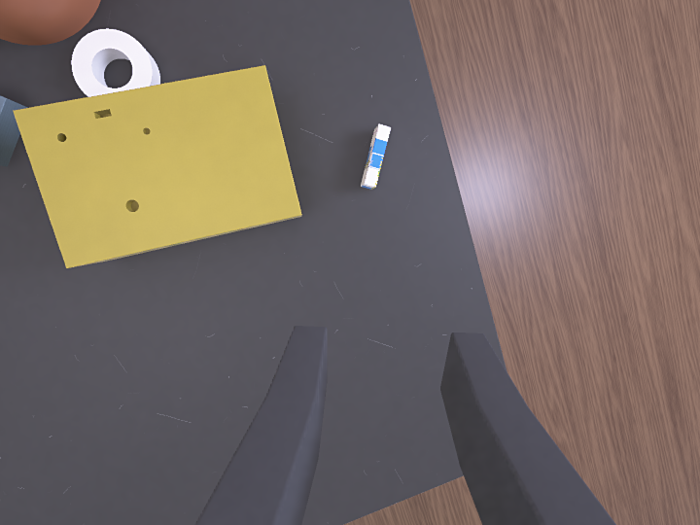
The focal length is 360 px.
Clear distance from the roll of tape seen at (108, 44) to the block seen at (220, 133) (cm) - 0.7 centimetres
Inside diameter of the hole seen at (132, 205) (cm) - 0.9 centimetres
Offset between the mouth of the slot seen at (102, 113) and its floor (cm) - 0.9 centimetres
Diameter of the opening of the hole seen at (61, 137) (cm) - 0.6 centimetres
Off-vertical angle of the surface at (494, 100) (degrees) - 90 deg
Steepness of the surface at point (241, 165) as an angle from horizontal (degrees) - 0 deg
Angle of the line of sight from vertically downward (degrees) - 10 deg
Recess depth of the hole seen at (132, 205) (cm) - 0.9 centimetres
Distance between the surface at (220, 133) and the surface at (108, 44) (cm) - 13.3 centimetres
